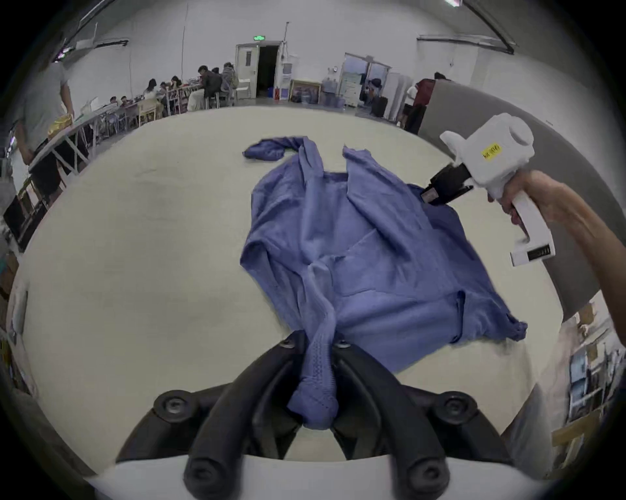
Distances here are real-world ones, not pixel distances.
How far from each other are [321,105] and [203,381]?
6.458 metres

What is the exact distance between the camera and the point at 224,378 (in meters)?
0.121

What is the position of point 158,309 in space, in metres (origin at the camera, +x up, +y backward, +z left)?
(-0.061, -0.144, 0.161)

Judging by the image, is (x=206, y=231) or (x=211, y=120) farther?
(x=211, y=120)

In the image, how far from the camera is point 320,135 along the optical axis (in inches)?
21.22

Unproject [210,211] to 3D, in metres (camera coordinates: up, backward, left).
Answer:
(0.057, -0.241, 0.150)

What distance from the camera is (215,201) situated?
25.6 cm

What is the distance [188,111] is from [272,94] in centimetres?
333.0

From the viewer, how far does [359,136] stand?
2.049 ft

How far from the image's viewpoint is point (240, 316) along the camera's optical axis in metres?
0.161

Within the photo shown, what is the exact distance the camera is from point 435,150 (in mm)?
857

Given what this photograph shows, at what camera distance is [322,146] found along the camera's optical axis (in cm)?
46.4

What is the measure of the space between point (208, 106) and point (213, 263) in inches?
200.90

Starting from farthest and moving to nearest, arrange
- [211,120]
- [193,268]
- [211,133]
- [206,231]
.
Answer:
[211,120] > [211,133] > [206,231] > [193,268]

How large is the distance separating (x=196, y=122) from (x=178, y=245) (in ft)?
2.564

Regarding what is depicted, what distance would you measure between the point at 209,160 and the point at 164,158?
163 millimetres

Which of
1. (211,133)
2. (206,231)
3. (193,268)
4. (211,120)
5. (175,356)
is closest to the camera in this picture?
(175,356)

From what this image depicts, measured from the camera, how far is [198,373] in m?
0.118

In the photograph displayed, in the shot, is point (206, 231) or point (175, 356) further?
point (206, 231)

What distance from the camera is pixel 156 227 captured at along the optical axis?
8.15 inches

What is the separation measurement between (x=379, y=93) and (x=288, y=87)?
337.7 centimetres

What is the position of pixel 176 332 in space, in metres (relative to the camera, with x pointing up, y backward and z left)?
(-0.079, -0.136, 0.131)

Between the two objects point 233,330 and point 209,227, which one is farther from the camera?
point 209,227
